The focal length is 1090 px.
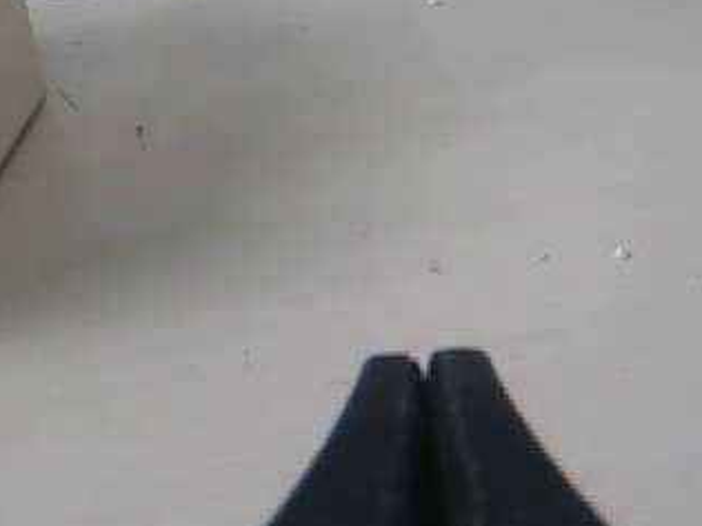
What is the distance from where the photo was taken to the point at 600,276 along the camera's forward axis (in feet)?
1.332

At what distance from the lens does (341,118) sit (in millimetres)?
515

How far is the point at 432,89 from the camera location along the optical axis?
1.731 feet

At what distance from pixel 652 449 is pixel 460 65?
0.841 feet

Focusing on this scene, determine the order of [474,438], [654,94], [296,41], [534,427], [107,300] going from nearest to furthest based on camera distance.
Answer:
[474,438] < [534,427] < [107,300] < [654,94] < [296,41]

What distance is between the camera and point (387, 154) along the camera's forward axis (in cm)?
48.7

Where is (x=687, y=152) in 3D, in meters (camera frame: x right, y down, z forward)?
(0.145, -0.047, 0.462)

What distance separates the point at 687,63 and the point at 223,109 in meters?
0.228

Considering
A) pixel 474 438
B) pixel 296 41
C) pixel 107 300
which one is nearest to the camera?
pixel 474 438

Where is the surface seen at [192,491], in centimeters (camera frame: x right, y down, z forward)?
(-4.9, 7.0, 35.3)

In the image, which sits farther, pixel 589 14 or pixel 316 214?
pixel 589 14

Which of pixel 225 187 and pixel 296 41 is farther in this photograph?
pixel 296 41

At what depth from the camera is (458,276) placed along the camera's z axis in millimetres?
416

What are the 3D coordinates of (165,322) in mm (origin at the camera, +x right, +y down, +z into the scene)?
(-68, 22, 416)

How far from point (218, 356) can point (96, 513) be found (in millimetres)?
71

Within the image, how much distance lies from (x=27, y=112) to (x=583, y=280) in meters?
0.285

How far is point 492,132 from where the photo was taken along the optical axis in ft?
1.614

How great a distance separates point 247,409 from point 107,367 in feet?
0.192

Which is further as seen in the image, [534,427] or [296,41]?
[296,41]

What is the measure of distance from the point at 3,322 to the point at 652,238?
0.815 ft

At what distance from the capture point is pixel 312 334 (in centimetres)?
40.1

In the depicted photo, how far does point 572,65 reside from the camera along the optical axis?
52.9 centimetres

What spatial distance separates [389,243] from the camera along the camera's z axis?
0.437 m
